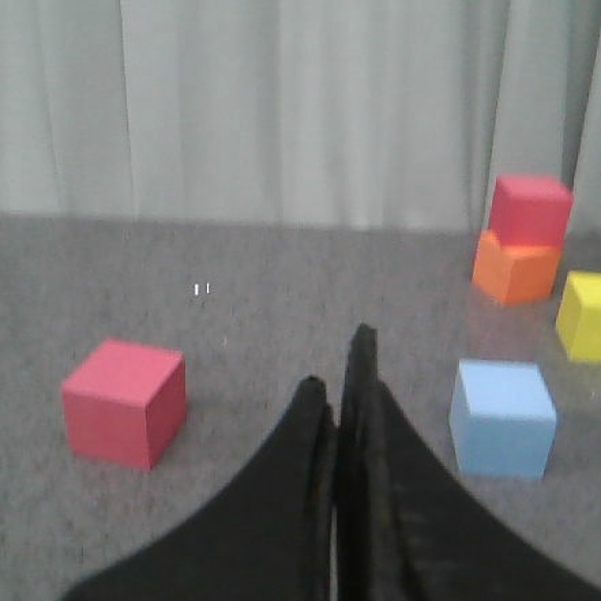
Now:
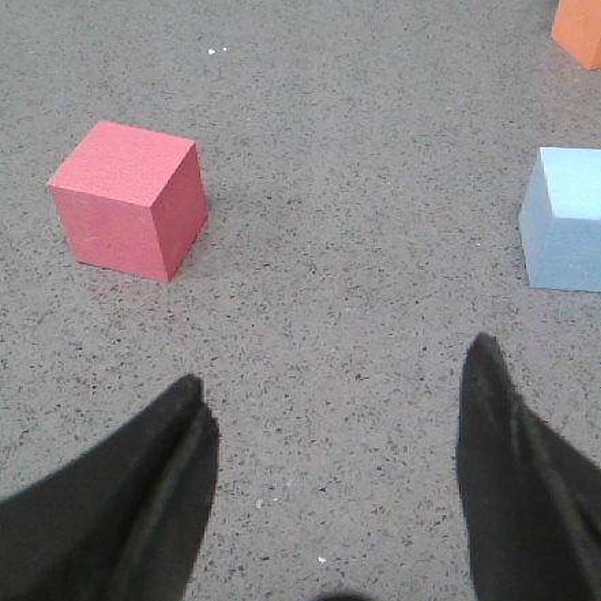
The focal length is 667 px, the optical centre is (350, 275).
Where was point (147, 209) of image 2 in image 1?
[141, 408]
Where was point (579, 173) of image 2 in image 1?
[490, 378]
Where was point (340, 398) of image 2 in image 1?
hidden
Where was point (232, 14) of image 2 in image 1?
[215, 261]
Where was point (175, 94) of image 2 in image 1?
[164, 321]
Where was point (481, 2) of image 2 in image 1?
[417, 255]
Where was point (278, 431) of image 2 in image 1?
hidden
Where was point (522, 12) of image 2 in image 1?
[449, 264]
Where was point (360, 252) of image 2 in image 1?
hidden
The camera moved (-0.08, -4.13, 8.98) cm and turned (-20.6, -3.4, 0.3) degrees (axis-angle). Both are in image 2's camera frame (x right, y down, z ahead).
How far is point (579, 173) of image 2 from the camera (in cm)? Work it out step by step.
Match in image 1: (490, 378)
Lens distortion: small
Without the rotation = (490, 378) rotated by (20.6, 3.4, -0.3) degrees = (534, 134)
Shift in x = 534 − 579 = -45 px
Pixels from centre = 534 − 350 = 184 px
Depth = (focal length × move right − pixels from centre × move ahead) ÷ shift = (667 × (-0.08) − 184 × 8.98) ÷ (-45) = (-53.36 − 1652.32) ÷ (-45) = -1705.68 ÷ (-45) = 37.9 cm
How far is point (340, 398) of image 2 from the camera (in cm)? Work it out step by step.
Match in image 1: hidden, so can't triangulate
Depth ≈ 34.4 cm
